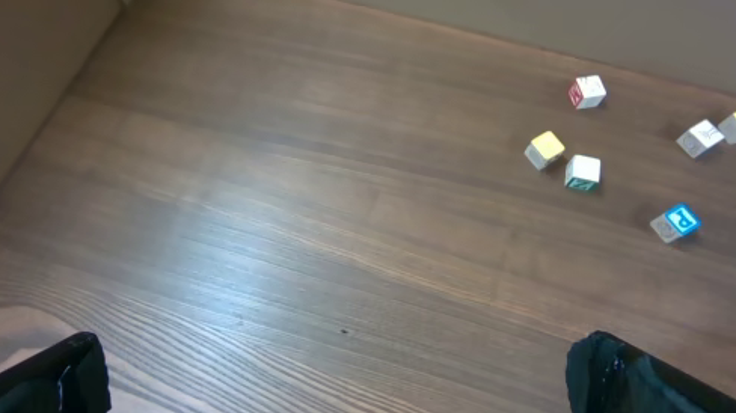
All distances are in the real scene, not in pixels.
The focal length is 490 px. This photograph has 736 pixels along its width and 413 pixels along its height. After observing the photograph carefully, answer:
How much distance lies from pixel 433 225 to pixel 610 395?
1.652ft

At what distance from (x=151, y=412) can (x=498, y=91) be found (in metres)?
0.57

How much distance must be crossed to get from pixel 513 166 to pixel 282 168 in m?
0.29

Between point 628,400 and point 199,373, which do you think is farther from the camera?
point 199,373

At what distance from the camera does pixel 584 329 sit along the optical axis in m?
0.55

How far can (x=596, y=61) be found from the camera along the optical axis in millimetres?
682

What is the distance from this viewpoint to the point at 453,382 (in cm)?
52.7

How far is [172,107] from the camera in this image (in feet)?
2.17

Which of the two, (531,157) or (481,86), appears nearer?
(531,157)

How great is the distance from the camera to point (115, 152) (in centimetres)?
63.4

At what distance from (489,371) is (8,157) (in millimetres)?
647

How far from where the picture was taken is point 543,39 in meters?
0.68

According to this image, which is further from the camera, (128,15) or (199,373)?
(128,15)

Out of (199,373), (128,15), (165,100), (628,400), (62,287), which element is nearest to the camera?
(628,400)

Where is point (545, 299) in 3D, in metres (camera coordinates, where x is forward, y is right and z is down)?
(0.559, 0.197, 0.103)

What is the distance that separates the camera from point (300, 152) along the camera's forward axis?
631mm

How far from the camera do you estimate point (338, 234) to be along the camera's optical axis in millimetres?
589

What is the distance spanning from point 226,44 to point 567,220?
1.723 feet

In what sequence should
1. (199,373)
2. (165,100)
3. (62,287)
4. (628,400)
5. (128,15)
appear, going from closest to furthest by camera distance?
(628,400), (199,373), (62,287), (165,100), (128,15)

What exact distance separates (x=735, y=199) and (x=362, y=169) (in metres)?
0.45

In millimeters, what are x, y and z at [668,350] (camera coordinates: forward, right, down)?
(537, 319, 152)

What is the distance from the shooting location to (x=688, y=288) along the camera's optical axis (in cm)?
56.2

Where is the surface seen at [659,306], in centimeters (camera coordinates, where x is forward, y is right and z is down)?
(55.5, 32.1, 11.0)
